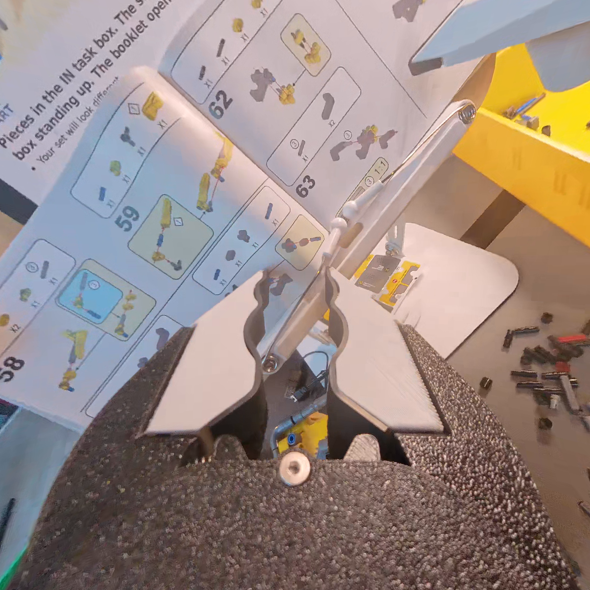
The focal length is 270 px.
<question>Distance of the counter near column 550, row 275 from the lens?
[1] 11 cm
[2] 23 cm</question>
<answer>[2] 23 cm</answer>
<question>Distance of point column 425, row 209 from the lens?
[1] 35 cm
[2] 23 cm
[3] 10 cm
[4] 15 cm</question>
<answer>[1] 35 cm</answer>
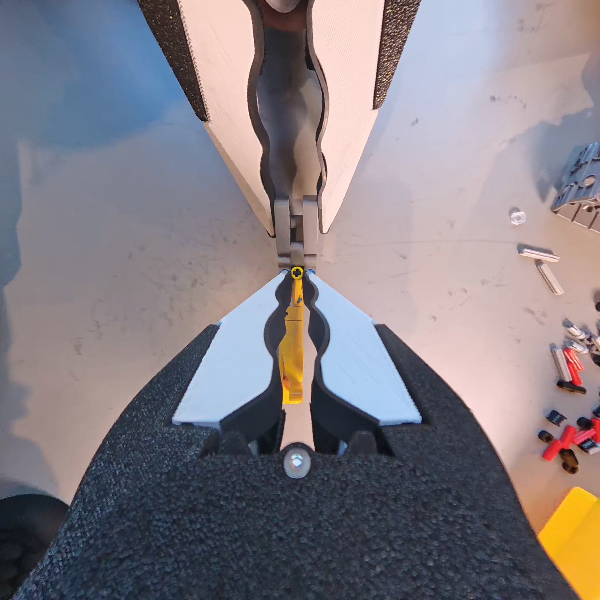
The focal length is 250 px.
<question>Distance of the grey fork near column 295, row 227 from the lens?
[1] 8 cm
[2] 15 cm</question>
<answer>[2] 15 cm</answer>
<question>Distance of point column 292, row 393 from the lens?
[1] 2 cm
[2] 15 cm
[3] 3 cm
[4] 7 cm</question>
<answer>[2] 15 cm</answer>
